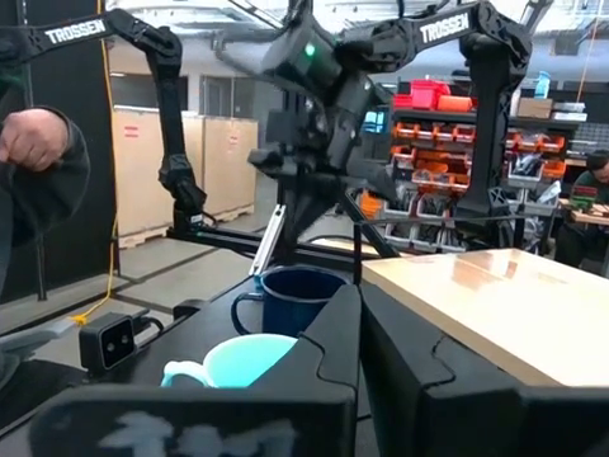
how far apart the point at (207, 141) and the point at (421, 144)
A. 1.96 metres B. 1.02 metres
A. 1.96 metres
Please identify which of the point at (421, 144) and the point at (102, 226) is nearest the camera.
A. the point at (102, 226) B. the point at (421, 144)
B. the point at (421, 144)
Who is nearer to the camera, the point at (317, 205) or the point at (98, 201)?
A. the point at (317, 205) B. the point at (98, 201)
A. the point at (317, 205)
Give the depth of the point at (207, 141) relative to the camera.
A. 5.00 metres B. 3.51 metres
B. 3.51 metres
